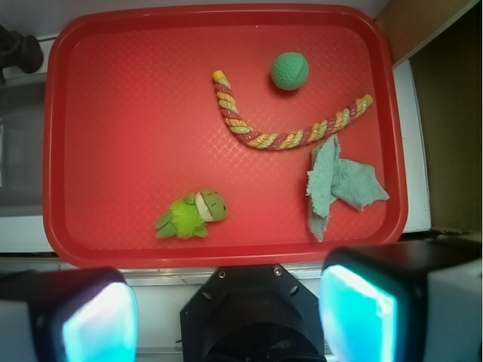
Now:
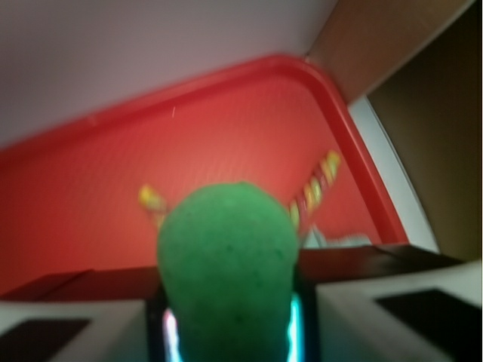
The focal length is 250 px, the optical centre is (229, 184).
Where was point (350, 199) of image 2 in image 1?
[370, 136]
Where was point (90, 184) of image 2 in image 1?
[178, 58]
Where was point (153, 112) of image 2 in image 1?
[240, 21]
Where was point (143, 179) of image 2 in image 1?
[219, 66]
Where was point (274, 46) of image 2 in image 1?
[349, 0]
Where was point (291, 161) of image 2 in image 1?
[333, 91]
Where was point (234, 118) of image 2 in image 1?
[300, 45]
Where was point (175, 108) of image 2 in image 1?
[257, 23]
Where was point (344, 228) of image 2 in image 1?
[357, 155]
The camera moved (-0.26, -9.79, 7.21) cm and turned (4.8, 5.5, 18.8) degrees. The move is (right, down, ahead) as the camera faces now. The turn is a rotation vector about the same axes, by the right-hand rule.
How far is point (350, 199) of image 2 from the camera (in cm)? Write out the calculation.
Same point in image 1: (370, 136)
Lens distortion: small
Corrected for the turn = (370, 136) rotated by (-4.8, -5.5, -18.8) degrees = (320, 122)
Parallax in y = 122 - 199 = -77 px
Pixels from centre = 122 - 184 = -62 px
Depth = (focal length * move down - pixels from centre * move ahead) / parallax = (250 * (-9.79) - (-62) * 7.21) / (-77) = (-2447.5 - (-447.02)) / (-77) = -2000.48 / (-77) = 26.0 cm
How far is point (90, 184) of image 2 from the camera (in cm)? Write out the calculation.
Same point in image 1: (178, 58)
Lens distortion: small
Corrected for the turn = (178, 58) rotated by (-4.8, -5.5, -18.8) degrees = (120, 106)
Parallax in y = 106 - 184 = -78 px
Pixels from centre = 106 - 184 = -78 px
Depth = (focal length * move down - pixels from centre * move ahead) / parallax = (250 * (-9.79) - (-78) * 7.21) / (-78) = (-2447.5 - (-562.38)) / (-78) = -1885.12 / (-78) = 24.2 cm
